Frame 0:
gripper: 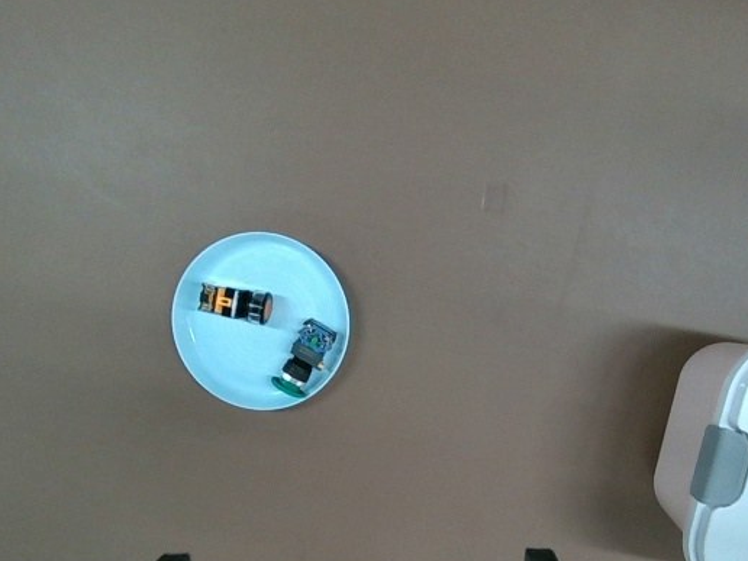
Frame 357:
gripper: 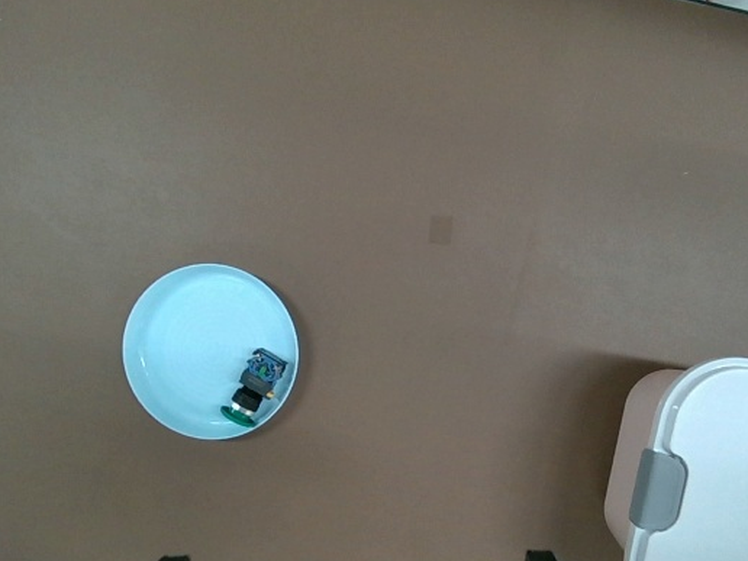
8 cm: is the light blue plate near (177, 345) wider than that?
yes
